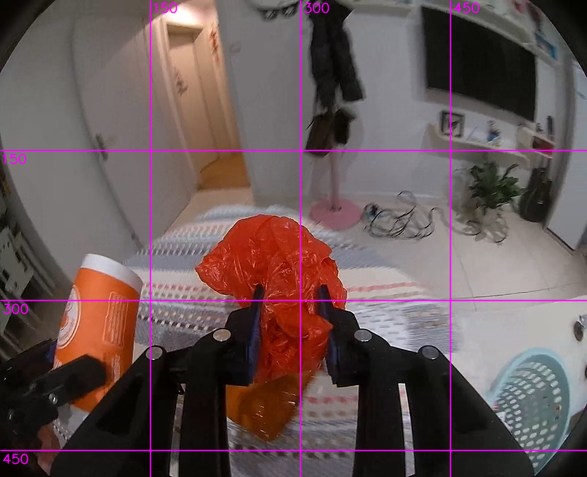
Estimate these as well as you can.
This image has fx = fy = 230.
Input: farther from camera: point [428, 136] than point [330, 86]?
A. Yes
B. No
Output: A
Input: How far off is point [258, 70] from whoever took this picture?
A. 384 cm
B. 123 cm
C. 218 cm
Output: B
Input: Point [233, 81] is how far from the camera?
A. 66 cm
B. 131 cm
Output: B
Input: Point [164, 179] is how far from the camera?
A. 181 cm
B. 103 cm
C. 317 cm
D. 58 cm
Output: A
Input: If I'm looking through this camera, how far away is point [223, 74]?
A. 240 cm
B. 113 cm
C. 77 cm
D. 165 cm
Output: A
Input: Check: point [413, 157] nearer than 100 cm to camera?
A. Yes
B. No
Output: B
